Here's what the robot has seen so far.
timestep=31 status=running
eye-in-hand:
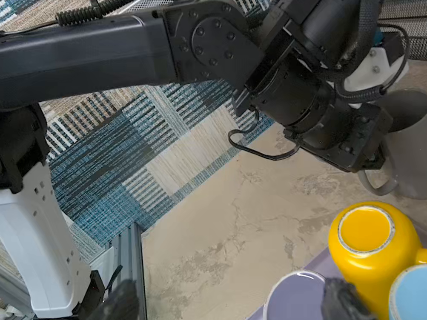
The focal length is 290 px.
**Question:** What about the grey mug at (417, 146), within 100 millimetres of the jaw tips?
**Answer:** No.

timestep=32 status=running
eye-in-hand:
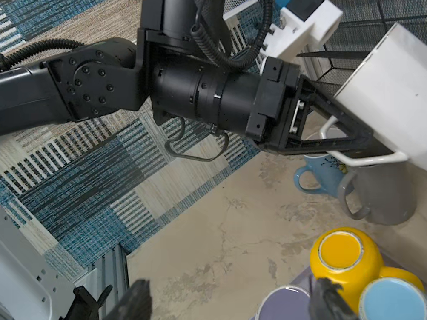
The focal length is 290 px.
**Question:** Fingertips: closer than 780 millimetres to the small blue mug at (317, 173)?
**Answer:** Yes.

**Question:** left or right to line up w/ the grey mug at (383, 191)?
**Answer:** Right.

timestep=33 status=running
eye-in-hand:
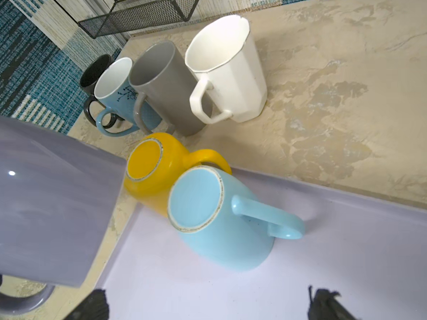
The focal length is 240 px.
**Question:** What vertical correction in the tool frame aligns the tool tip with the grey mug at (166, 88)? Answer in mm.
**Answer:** Up 29 millimetres.

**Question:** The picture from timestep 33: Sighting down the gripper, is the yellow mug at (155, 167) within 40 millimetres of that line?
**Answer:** No.

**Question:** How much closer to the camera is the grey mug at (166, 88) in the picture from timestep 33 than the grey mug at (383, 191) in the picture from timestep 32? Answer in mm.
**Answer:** 88 millimetres.

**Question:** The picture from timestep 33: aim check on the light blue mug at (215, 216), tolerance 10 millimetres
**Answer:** No.

